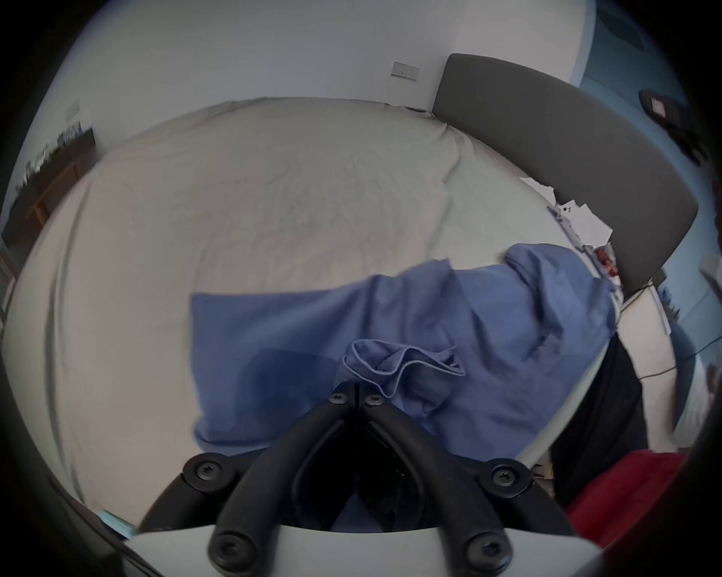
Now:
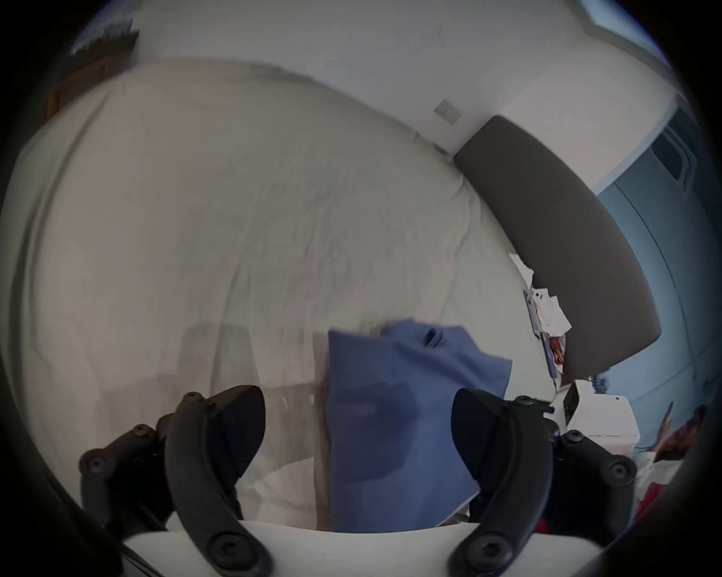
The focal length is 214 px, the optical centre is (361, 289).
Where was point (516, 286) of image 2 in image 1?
[538, 206]
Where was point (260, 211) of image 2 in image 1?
[225, 204]
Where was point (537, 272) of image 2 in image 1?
[557, 186]
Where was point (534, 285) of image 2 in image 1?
[558, 201]
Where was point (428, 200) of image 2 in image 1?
[404, 148]
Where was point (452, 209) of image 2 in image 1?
[436, 150]
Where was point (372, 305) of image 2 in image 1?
[343, 240]
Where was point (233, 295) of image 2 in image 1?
[203, 268]
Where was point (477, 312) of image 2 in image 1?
[490, 229]
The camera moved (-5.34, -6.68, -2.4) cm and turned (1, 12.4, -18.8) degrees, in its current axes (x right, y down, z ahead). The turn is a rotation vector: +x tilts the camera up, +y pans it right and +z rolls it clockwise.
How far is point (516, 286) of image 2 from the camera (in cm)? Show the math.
Match in image 1: (538, 206)
Lens distortion: too large to triangulate
Depth: about 56.6 cm
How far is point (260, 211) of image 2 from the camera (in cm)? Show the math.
Match in image 1: (225, 204)
Lens distortion: too large to triangulate
Depth: about 19.2 cm
